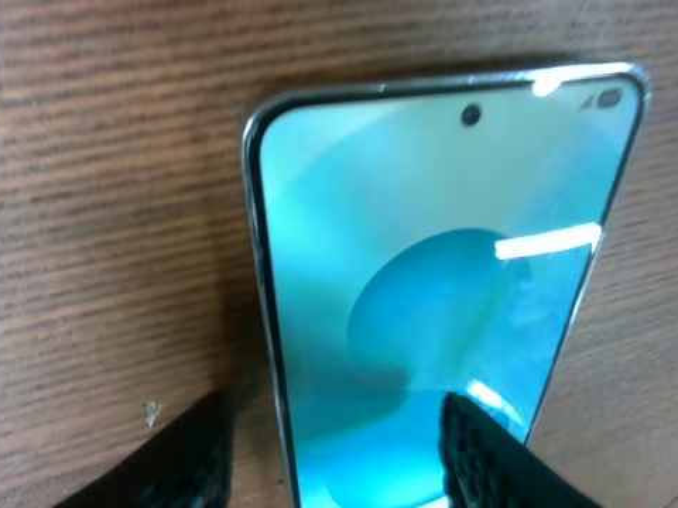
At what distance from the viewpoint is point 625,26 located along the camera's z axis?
0.083m

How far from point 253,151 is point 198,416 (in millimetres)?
46

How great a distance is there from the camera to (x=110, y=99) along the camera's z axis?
0.210 feet

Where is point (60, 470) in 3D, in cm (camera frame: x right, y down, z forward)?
(-5.9, 4.6, 9.6)

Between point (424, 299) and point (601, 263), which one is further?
point (601, 263)

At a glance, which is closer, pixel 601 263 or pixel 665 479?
pixel 601 263

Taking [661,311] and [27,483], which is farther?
[661,311]

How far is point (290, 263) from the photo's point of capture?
0.082 m

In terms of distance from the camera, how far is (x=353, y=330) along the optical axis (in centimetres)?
9.4

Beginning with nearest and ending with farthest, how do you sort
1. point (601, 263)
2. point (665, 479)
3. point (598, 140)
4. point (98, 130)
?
point (98, 130), point (598, 140), point (601, 263), point (665, 479)

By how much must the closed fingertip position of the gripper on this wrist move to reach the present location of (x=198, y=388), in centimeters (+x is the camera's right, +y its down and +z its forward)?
(-3.0, -0.6, 0.1)

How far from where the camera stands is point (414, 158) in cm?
7.9

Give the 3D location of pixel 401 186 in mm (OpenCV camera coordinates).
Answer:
(11, -12, 80)

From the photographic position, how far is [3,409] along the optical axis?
3.33 inches

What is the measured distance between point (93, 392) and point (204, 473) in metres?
0.028

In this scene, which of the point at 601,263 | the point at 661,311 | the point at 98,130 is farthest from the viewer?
the point at 661,311

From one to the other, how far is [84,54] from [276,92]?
0.085ft

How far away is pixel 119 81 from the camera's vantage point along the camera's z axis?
6.3 cm

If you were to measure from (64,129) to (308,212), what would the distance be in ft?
0.123

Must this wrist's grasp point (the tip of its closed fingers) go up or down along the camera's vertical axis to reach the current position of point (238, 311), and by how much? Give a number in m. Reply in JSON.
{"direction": "up", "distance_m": 0.023}

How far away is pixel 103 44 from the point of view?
0.199 feet

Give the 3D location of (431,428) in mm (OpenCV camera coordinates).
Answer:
(25, 46, 121)

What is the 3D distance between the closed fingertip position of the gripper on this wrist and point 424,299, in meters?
0.030

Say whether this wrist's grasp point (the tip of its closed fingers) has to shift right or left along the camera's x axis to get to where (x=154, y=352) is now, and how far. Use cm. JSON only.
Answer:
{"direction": "left", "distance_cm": 3.6}

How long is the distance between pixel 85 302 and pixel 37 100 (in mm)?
34

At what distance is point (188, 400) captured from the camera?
9.7 centimetres
